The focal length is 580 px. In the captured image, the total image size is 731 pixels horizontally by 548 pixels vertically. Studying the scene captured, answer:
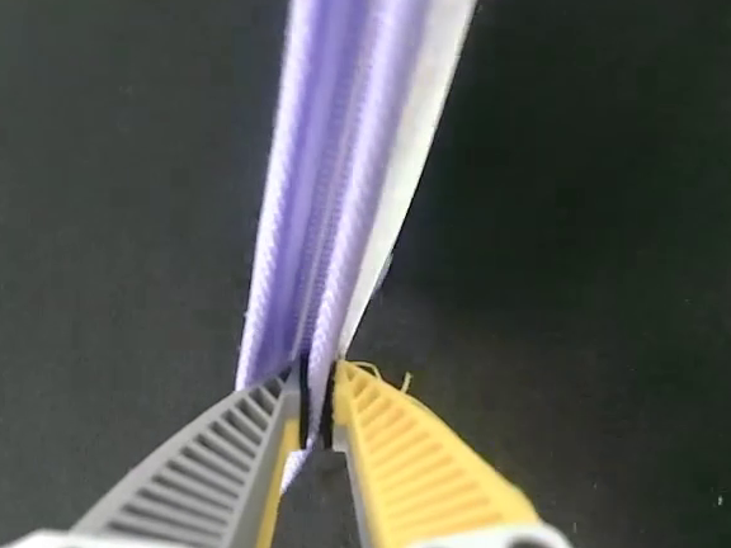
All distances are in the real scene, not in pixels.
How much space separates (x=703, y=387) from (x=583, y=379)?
1.52 inches

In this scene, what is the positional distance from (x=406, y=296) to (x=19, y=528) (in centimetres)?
25.8

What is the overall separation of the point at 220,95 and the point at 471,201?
0.413 feet

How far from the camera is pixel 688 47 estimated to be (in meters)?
0.203

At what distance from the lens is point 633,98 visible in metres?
0.209

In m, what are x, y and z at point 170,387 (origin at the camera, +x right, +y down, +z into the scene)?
(-0.095, 0.056, 0.279)

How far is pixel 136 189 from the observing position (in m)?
0.280

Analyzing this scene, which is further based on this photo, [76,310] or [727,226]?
[76,310]

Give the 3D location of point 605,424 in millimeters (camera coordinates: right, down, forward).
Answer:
(88, 55, 218)

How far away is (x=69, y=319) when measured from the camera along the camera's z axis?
29.7 cm

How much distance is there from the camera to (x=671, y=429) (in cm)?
21.1

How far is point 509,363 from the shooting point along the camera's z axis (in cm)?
22.7

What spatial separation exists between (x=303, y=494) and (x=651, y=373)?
151mm

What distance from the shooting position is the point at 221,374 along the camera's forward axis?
27.0 cm

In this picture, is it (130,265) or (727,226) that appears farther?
(130,265)

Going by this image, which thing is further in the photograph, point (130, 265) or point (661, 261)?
point (130, 265)

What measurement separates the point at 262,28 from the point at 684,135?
6.90 inches

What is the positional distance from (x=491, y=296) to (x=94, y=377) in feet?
0.672

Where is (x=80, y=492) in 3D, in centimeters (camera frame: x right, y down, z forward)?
(-14.9, 11.5, 29.9)

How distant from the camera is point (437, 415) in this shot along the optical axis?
0.777ft

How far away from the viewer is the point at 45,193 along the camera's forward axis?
0.979ft
